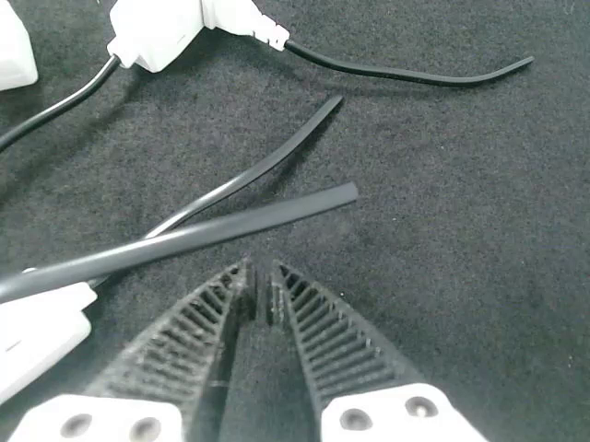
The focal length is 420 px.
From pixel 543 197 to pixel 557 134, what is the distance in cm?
3.3

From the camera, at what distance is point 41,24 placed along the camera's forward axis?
186mm

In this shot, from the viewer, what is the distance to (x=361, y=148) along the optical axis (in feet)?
0.590

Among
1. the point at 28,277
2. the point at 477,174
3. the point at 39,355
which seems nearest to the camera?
the point at 28,277

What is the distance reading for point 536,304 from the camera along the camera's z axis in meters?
0.166

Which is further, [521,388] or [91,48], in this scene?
[91,48]

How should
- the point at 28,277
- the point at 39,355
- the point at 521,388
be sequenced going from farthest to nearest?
the point at 521,388 → the point at 39,355 → the point at 28,277

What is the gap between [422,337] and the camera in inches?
6.21

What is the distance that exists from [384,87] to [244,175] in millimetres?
78

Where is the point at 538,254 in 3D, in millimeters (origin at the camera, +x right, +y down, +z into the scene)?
(102, 16, 172)

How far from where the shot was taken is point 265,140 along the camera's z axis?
177mm

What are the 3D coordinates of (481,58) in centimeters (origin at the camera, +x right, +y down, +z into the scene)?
(9.1, -7.4, 20.0)

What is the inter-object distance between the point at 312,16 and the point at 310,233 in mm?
108

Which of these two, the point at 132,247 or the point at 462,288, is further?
the point at 462,288

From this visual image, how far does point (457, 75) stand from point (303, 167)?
88 millimetres

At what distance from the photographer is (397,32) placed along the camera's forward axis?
0.659 feet

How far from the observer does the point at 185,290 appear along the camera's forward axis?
0.511 feet

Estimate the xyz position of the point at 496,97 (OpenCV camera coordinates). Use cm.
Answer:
(9.5, -5.4, 19.4)

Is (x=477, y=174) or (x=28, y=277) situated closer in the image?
(x=28, y=277)

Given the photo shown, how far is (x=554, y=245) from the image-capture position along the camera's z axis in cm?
17.4

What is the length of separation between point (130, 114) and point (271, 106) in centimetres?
5.9

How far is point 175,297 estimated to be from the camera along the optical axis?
0.155 m

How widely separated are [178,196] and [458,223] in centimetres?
11.5
